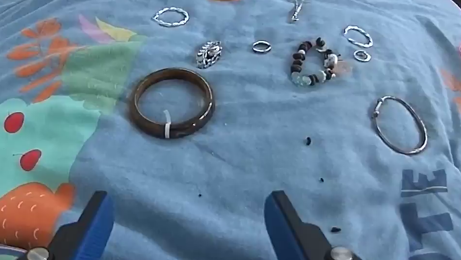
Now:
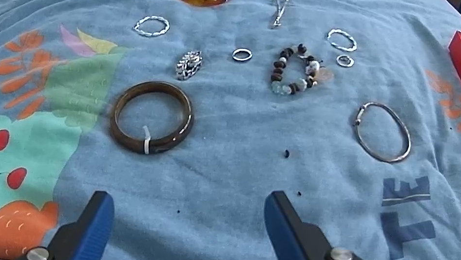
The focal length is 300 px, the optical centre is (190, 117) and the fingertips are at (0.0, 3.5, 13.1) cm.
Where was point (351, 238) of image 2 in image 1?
[372, 227]
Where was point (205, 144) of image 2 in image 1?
[227, 130]
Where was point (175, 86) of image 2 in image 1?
[196, 73]
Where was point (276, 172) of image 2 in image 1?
[298, 159]
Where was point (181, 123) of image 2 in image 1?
[201, 109]
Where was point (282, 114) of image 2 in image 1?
[303, 104]
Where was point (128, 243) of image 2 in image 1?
[148, 226]
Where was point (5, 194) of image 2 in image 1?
[17, 175]
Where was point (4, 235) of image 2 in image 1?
[14, 217]
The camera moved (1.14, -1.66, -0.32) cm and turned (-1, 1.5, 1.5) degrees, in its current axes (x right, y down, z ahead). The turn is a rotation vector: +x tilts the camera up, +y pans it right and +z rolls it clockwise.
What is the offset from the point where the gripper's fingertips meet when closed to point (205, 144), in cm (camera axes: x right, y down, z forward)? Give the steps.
Same point in image 1: (227, 130)
Lens distortion: small
Corrected for the turn = (227, 130) rotated by (1, -1.5, -1.5) degrees = (219, 124)
Parallax in y = 124 − 144 = -20 px
Pixels from centre = 124 − 117 = 7 px
Depth = (focal length × move down − pixels from centre × move ahead) / parallax = (300 × (-1.66) − 7 × (-0.32)) / (-20) = (-498 − (-2.24)) / (-20) = -495.76 / (-20) = 24.8 cm
Right of the camera = (x − centre x) × depth / focal length = (205 − 190) × 24.8 / 300 = 1.2 cm
Down from the camera = (y − centre y) × depth / focal length = (144 − 117) × 24.8 / 300 = 2.2 cm
From the fingertips = (right, down, depth) − fingertips = (1.2, 2.2, 24.8) − (0.0, 3.5, 13.1) = (1.2, -1.3, 11.7) cm
Would closing now pinch that exact spot? no
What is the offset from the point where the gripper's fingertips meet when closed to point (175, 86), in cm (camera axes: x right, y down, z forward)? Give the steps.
Same point in image 1: (196, 73)
Lens distortion: small
Corrected for the turn = (196, 73) rotated by (1, -1.5, -1.5) degrees = (187, 68)
Parallax in y = 68 − 86 = -18 px
Pixels from centre = 68 − 117 = -49 px
Depth = (focal length × move down − pixels from centre × move ahead) / parallax = (300 × (-1.66) − (-49) × (-0.32)) / (-18) = (-498 − 15.68) / (-18) = -513.68 / (-18) = 28.5 cm
Right of the camera = (x − centre x) × depth / focal length = (175 − 190) × 28.5 / 300 = -1.4 cm
Down from the camera = (y − centre y) × depth / focal length = (86 − 117) × 28.5 / 300 = -2.9 cm
From the fingertips = (right, down, depth) − fingertips = (-1.4, -2.9, 28.5) − (0.0, 3.5, 13.1) = (-1.4, -6.4, 15.4) cm
Would closing now pinch that exact spot? no
